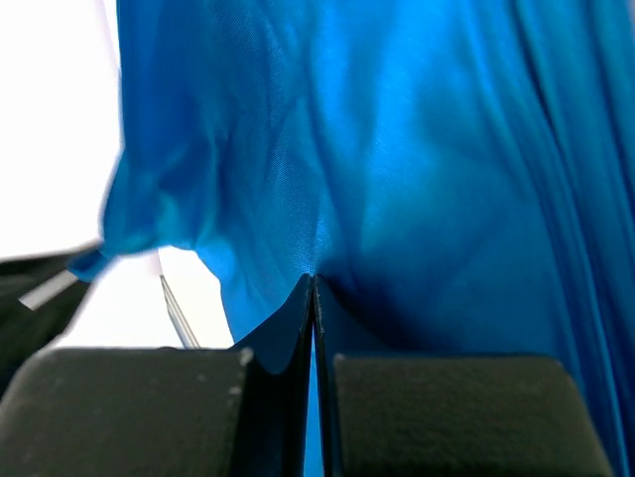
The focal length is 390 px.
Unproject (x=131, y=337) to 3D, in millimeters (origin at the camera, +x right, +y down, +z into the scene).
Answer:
(-338, 174, 680)

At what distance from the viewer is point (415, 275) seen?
12.3 cm

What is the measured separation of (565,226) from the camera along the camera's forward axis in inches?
3.59

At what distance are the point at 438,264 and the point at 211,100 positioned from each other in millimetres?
135

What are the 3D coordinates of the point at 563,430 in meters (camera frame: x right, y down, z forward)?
(0.018, 0.014, 0.029)

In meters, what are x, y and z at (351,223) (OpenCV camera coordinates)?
(0.011, -0.006, 0.138)

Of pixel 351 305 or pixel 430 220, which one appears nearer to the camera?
pixel 430 220

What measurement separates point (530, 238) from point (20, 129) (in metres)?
0.628

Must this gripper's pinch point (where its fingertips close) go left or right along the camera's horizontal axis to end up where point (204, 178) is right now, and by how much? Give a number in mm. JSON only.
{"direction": "left", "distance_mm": 58}

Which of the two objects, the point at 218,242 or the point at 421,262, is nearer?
the point at 421,262

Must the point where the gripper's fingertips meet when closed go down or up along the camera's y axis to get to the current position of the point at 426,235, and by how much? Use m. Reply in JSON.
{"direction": "up", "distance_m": 0.019}

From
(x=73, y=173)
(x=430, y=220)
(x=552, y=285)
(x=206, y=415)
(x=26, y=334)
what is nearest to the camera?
(x=206, y=415)

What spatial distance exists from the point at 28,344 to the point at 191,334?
358mm

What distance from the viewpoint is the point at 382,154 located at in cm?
12.3

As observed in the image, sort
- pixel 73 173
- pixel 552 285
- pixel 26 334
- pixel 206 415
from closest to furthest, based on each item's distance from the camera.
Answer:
pixel 206 415
pixel 552 285
pixel 26 334
pixel 73 173

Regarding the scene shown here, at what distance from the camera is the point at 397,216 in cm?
12.4

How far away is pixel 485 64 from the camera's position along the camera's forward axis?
0.095 m

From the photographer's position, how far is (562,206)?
0.296ft

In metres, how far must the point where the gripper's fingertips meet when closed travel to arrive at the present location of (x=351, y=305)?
0.017

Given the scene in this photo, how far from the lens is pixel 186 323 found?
0.541 metres

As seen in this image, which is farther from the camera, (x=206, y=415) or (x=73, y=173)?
(x=73, y=173)

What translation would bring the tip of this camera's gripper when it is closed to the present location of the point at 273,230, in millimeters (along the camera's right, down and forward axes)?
(-19, -22, 27)

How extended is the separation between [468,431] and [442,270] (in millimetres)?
92

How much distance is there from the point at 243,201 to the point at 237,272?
0.043 m

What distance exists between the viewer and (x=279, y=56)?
0.486 ft

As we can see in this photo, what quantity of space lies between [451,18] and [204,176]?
14.2 cm

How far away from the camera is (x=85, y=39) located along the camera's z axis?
1.667 ft
